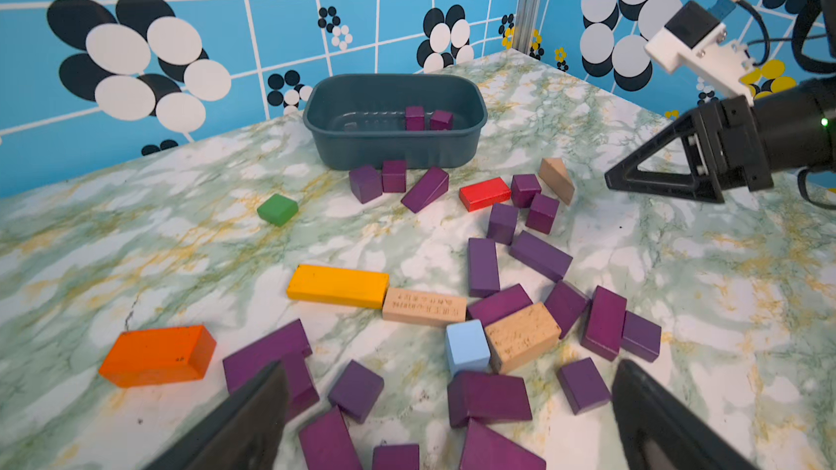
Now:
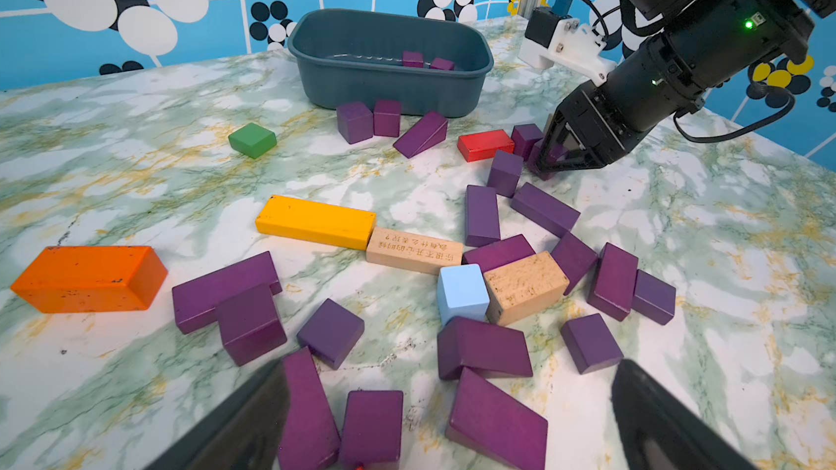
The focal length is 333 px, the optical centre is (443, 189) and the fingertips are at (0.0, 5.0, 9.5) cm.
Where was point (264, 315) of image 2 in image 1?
[300, 383]
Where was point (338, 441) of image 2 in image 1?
out of view
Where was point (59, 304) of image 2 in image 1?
[133, 380]
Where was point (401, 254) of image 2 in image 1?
[413, 312]
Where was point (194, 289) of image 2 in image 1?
[240, 359]
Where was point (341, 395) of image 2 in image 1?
[368, 448]
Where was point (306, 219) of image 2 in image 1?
[329, 285]
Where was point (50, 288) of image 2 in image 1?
[128, 369]
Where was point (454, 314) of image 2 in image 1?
[459, 369]
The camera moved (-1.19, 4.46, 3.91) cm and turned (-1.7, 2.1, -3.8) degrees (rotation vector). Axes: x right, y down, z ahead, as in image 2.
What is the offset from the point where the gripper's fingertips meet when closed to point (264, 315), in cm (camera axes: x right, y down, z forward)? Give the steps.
In image 1: (300, 383)
Lens distortion: small, but non-square pixels can throw off triangulation
Depth by eye ≈ 20.0 cm
Right of the camera ≈ -10.8 cm
Down from the camera ≈ 7.2 cm
Offset = (right, down, depth) − fingertips = (-10.8, 7.2, 20.0) − (0.0, 5.0, 9.5) = (-10.8, 2.2, 10.5) cm
Is that point where the fingertips would close? no
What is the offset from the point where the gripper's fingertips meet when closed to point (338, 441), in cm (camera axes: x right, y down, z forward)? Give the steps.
In image 1: out of view, so can't triangulate
Depth by eye ≈ 17.5 cm
Right of the camera ≈ -5.6 cm
Down from the camera ≈ 12.5 cm
Offset = (right, down, depth) − fingertips = (-5.6, 12.5, 17.5) − (0.0, 5.0, 9.5) = (-5.6, 7.5, 8.0) cm
Is that point where the fingertips would close? no
